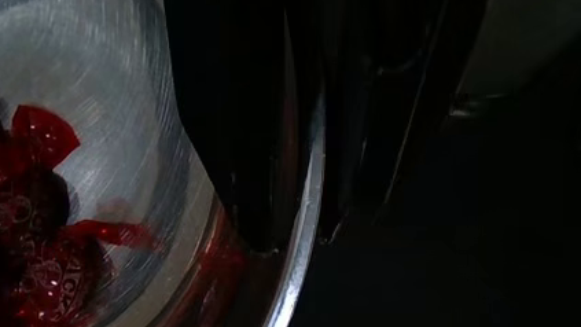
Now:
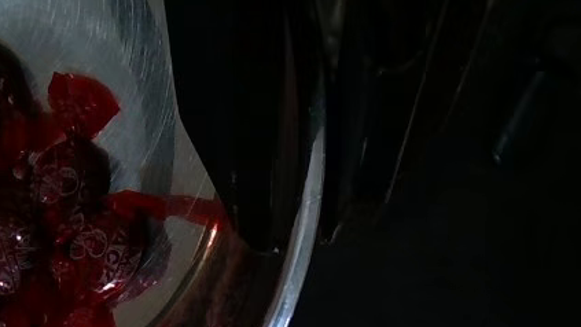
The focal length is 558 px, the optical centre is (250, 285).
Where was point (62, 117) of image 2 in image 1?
moved
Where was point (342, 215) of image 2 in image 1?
on the gripper
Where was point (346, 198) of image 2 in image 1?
on the gripper
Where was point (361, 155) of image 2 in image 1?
on the gripper
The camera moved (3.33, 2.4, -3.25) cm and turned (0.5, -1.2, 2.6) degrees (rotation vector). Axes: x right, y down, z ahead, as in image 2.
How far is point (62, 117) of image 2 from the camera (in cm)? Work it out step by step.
Same point in image 1: it moved, so can't triangulate
Depth by eye ≈ 15.1 cm
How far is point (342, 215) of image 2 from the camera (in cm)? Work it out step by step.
Same point in image 1: it moves with the camera, so can't triangulate
Depth by eye ≈ 8.3 cm
